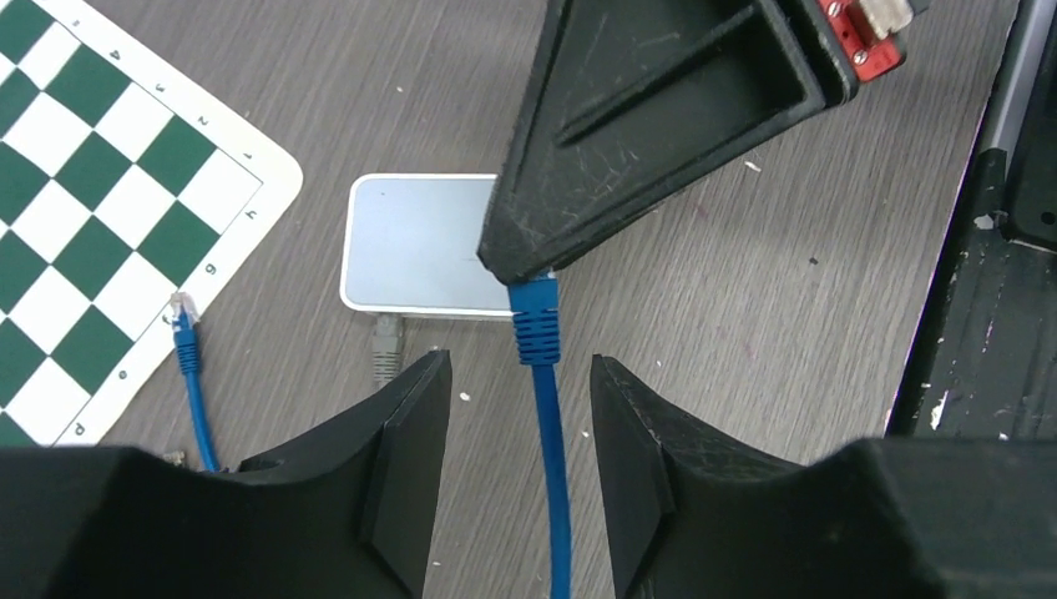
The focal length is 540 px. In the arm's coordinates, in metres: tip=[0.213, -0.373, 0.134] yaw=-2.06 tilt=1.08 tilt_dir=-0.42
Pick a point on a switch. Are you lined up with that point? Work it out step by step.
Switch: at (416, 243)
Where the gripper would land if it went straight down: (550, 387)
Error right in the picture ≈ -0.062 m
Error up in the picture ≈ 0.068 m
Picture right, in the arm's axes = (cos(yaw), sin(yaw)) = (cos(-2.06), sin(-2.06)) = (-0.470, -0.883)
Picture up, in the arm's axes = (-sin(yaw), cos(yaw)) = (0.883, -0.470)
Move = error right * picture right + error up * picture up = -0.062 * (-0.470, -0.883) + 0.068 * (0.883, -0.470) = (0.089, 0.023) m
Target = tip + move = (0.213, -0.373) + (0.089, 0.023) = (0.302, -0.350) m
Length of the move = sqrt(0.089^2 + 0.023^2) = 0.092 m
Lined up (within 0.02 m)? 0.092 >= 0.02, so no
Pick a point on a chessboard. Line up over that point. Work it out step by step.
Chessboard: at (76, 225)
Where the gripper would land if it went straight down: (550, 387)
Error right in the picture ≈ -0.271 m
Error up in the picture ≈ 0.092 m
Picture right, in the arm's axes = (cos(yaw), sin(yaw)) = (cos(-2.06), sin(-2.06)) = (-0.470, -0.883)
Picture up, in the arm's axes = (-sin(yaw), cos(yaw)) = (0.883, -0.470)
Move = error right * picture right + error up * picture up = -0.271 * (-0.470, -0.883) + 0.092 * (0.883, -0.470) = (0.209, 0.196) m
Target = tip + move = (0.213, -0.373) + (0.209, 0.196) = (0.422, -0.177) m
Length of the move = sqrt(0.209^2 + 0.196^2) = 0.287 m
Lined up to begin with (within 0.02 m)? 0.287 >= 0.02, so no
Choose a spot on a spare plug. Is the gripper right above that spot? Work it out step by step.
Spare plug: at (186, 327)
Where the gripper would land if it went straight down: (550, 387)
Error right in the picture ≈ -0.192 m
Error up in the picture ≈ 0.031 m
Picture right, in the arm's axes = (cos(yaw), sin(yaw)) = (cos(-2.06), sin(-2.06)) = (-0.470, -0.883)
Picture up, in the arm's axes = (-sin(yaw), cos(yaw)) = (0.883, -0.470)
Move = error right * picture right + error up * picture up = -0.192 * (-0.470, -0.883) + 0.031 * (0.883, -0.470) = (0.118, 0.155) m
Target = tip + move = (0.213, -0.373) + (0.118, 0.155) = (0.331, -0.218) m
Length of the move = sqrt(0.118^2 + 0.155^2) = 0.195 m
Lined up (within 0.02 m)? 0.195 >= 0.02, so no
